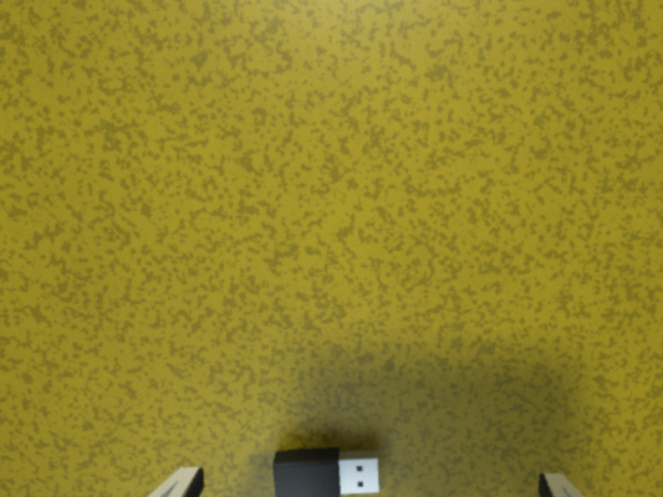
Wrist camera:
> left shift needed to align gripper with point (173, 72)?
yes
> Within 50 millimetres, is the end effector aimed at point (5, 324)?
no
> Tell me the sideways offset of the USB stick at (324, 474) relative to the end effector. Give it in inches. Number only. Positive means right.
-0.7
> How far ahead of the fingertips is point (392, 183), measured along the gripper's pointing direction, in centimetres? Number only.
6.5
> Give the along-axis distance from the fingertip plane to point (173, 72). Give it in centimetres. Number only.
6.3
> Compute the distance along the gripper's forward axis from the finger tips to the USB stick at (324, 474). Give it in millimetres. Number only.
58
